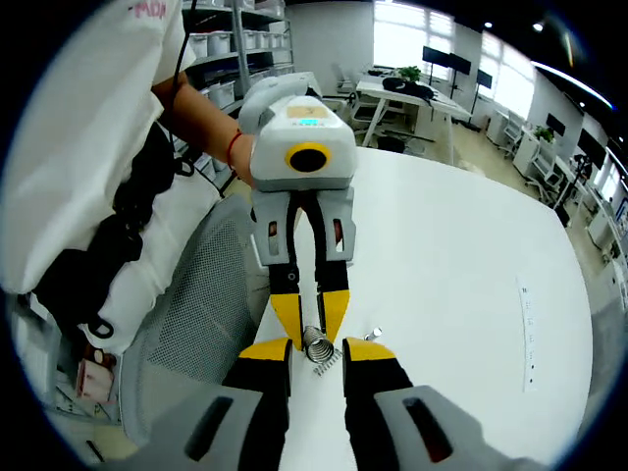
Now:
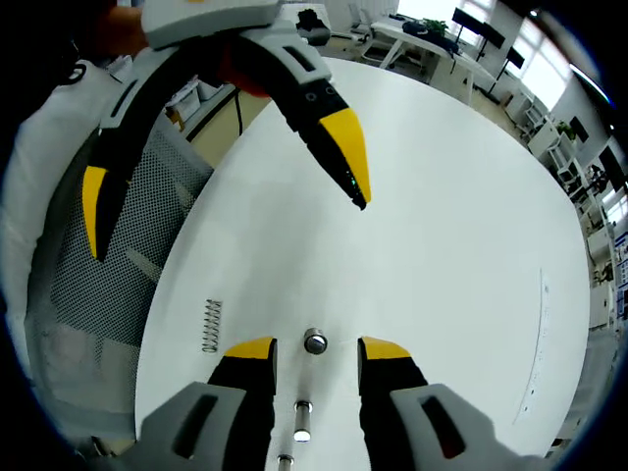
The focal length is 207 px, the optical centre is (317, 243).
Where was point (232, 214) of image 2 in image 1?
[308, 275]
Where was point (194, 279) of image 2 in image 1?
hidden
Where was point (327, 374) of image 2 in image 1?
hidden
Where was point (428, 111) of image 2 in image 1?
[417, 182]
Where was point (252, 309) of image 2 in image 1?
hidden
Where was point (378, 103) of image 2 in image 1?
[382, 185]
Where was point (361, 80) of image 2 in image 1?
[367, 165]
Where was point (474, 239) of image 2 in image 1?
[455, 269]
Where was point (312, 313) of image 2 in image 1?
[366, 325]
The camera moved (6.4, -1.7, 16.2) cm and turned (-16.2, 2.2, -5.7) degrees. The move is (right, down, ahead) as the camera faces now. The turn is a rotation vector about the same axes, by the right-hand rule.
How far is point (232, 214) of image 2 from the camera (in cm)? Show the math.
Match in image 1: (308, 275)
Lens distortion: too large to triangulate
Depth by eye ≈ 22.1 cm
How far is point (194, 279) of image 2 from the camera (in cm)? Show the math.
Match in image 1: hidden, so can't triangulate
Depth by eye ≈ 19.2 cm
